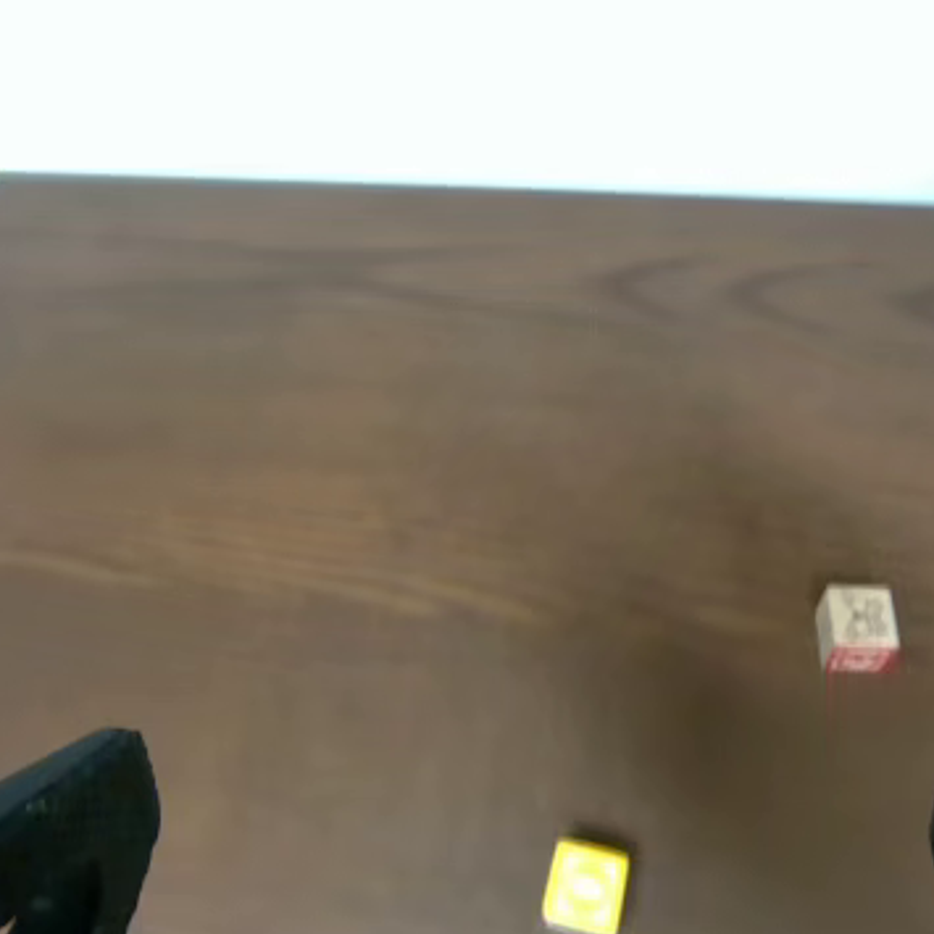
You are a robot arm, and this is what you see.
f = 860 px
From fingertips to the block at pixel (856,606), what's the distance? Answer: Roughly 0.345 metres.
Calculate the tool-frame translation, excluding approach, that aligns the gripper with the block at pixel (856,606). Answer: Right by 0.150 metres, down by 0.162 metres.
